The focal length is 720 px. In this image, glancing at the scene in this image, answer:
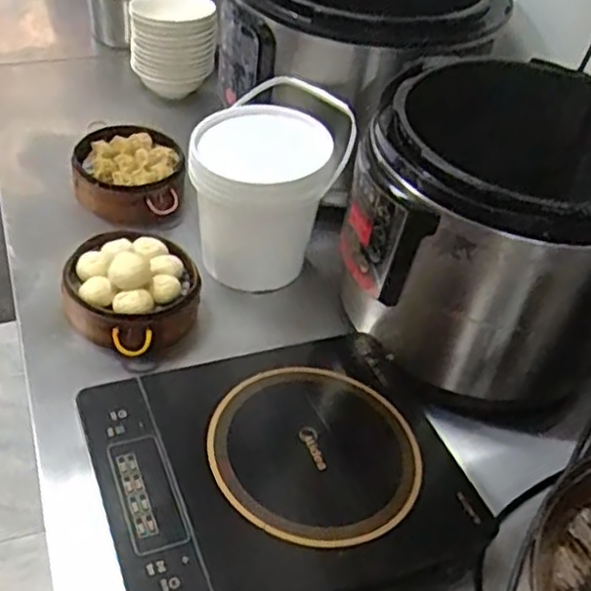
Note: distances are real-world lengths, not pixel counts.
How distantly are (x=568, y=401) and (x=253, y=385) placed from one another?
39.5 centimetres

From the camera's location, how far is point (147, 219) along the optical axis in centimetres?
106.8

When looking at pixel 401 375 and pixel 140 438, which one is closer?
pixel 140 438

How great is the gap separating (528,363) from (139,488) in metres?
0.458

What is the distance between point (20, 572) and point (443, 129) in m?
1.232

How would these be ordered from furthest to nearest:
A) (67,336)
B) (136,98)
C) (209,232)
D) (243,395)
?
(136,98) → (209,232) → (67,336) → (243,395)

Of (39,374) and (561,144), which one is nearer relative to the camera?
(39,374)

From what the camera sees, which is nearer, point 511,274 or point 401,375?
point 511,274

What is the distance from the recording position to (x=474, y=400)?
878 millimetres

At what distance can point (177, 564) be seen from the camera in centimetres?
60.5

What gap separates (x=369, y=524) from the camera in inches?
26.14

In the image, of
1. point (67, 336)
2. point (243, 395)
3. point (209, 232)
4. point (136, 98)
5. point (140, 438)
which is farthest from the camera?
point (136, 98)

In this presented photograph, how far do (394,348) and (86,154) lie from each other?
1.855 feet

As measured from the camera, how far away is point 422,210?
745 millimetres

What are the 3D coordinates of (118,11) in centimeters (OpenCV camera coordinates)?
(-36.6, -58.5, 146.8)

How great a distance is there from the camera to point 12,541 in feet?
4.845

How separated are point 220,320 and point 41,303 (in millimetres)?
228

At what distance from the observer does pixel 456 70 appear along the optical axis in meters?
0.849

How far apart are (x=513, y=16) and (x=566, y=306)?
0.492 metres

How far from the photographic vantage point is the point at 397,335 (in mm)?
854

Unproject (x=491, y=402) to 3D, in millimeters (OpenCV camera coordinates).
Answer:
(235, 130, 876)

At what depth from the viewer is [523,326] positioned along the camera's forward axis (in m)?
0.804

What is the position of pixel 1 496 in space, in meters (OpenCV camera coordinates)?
(-0.659, 0.451, 1.548)
